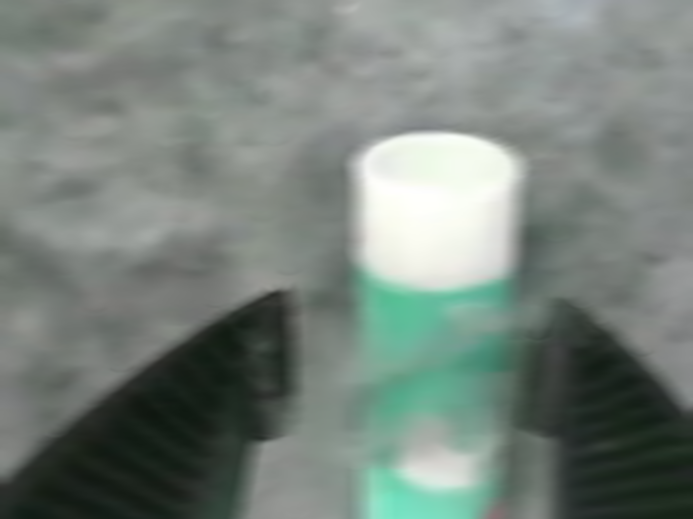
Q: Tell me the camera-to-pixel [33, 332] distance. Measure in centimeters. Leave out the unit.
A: 13.6
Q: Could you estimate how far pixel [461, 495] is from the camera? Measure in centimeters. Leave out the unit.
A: 12.5
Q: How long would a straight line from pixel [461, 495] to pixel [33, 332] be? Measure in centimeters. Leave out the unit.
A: 6.6
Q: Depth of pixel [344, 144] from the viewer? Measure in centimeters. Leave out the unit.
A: 12.2
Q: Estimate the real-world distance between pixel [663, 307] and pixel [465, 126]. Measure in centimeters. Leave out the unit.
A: 3.9
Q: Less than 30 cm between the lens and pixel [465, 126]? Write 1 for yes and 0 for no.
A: 1
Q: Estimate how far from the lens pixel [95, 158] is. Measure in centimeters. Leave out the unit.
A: 12.5
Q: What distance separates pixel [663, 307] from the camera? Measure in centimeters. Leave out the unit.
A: 12.9
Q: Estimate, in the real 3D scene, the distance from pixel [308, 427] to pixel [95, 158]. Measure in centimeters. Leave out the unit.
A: 4.9
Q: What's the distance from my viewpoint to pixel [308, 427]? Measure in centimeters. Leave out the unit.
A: 13.4
